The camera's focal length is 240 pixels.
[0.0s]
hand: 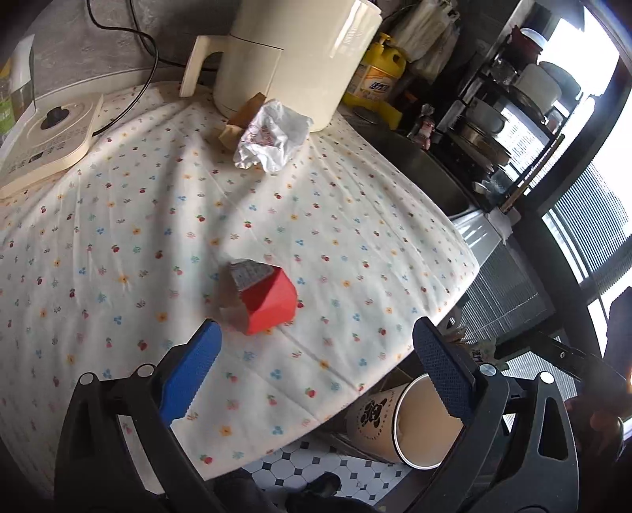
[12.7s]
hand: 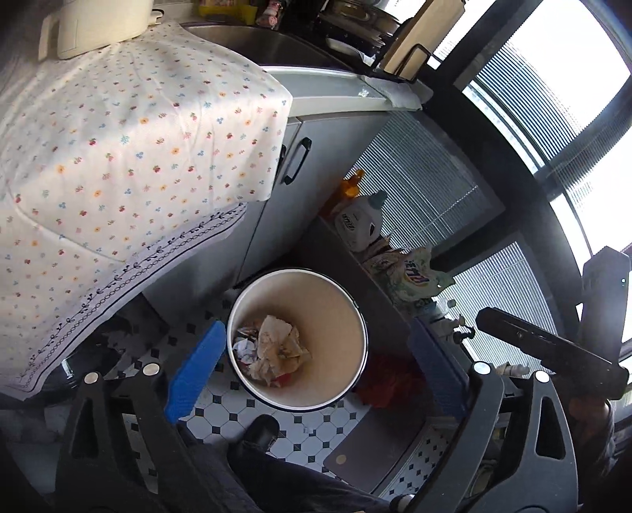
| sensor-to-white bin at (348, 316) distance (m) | 0.44 |
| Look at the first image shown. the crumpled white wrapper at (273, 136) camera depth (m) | 0.26 |
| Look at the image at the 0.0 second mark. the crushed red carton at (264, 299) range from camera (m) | 0.15 |
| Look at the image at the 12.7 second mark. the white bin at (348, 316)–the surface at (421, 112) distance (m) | 0.62 |
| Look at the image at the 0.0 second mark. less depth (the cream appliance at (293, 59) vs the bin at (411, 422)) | cream appliance |
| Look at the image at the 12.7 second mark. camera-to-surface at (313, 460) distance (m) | 0.81 |
